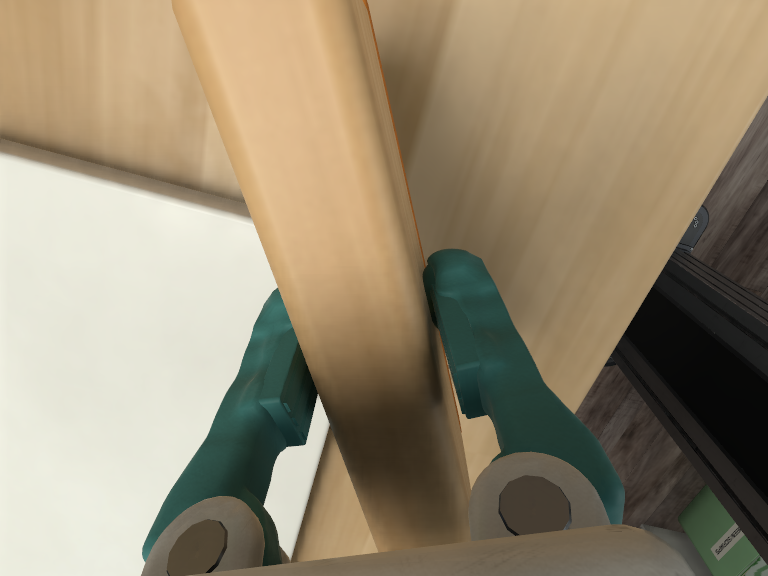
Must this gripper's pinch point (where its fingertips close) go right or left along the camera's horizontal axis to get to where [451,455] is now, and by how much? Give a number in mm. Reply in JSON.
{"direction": "right", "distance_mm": 18}

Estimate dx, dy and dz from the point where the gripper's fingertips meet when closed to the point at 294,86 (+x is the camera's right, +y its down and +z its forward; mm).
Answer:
(-12, -35, -54)

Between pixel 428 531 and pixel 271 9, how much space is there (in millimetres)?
117

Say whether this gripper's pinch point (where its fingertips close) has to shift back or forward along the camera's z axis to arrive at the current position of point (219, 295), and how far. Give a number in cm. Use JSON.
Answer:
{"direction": "forward", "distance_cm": 8.2}

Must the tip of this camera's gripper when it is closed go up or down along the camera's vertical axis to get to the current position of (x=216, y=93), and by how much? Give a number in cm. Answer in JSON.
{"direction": "up", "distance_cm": 3.5}

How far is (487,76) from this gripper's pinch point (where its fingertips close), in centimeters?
11.6

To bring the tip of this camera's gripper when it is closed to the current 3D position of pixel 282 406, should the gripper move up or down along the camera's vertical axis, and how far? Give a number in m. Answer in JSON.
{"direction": "down", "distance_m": 0.021}

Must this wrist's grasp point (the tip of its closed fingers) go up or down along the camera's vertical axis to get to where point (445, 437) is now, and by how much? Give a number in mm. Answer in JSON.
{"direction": "down", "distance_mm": 31}

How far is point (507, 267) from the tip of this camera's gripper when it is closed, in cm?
11.4

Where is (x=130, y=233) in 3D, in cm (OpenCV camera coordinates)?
(-11.1, -2.4, 19.3)

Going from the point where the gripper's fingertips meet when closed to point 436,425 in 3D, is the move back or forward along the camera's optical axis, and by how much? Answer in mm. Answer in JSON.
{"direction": "back", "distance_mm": 24}

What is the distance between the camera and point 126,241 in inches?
7.66

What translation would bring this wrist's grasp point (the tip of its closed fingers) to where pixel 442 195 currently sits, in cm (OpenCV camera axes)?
(2.9, -4.6, 7.9)

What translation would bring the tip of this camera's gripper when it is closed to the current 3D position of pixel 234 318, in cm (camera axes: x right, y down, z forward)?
(-7.0, 1.1, 8.8)

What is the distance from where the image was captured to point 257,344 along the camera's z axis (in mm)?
108

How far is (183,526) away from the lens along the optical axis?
7.0cm

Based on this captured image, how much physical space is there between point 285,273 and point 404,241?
0.92 inches

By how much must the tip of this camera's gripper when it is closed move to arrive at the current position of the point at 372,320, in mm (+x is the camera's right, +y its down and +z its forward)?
(0, 3, -36)

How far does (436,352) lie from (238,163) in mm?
62

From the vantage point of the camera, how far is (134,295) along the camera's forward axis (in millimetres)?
206
